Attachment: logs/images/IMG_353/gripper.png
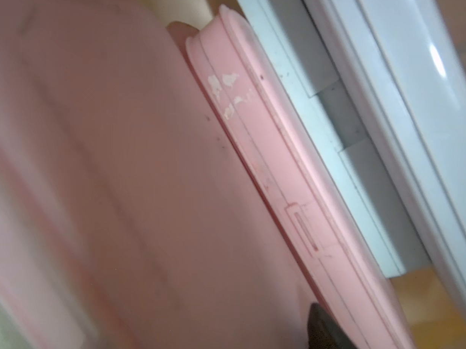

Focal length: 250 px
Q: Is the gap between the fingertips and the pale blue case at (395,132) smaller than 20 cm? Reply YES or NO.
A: YES
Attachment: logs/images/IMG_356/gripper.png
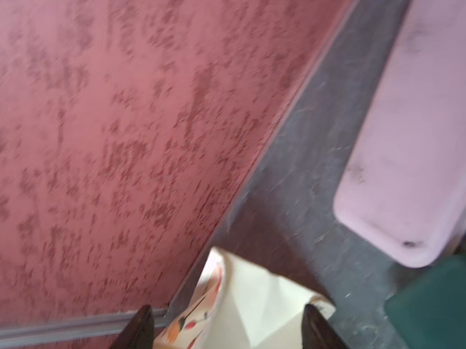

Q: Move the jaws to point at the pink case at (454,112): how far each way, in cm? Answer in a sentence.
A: The planar move that aligns the end effector with the pink case at (454,112) is 16.0 cm right and 4.6 cm up.
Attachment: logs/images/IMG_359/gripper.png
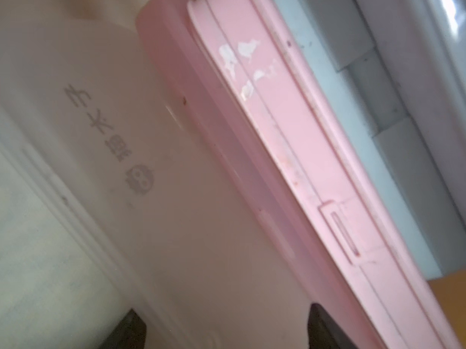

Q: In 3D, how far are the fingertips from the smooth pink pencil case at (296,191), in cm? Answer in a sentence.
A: The distance from the fingertips to the smooth pink pencil case at (296,191) is 5.4 cm.
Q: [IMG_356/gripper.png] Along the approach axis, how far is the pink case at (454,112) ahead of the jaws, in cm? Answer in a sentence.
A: Counting only the direction the gripper points, the pink case at (454,112) is ahead of the jaw tips by 11.7 cm.
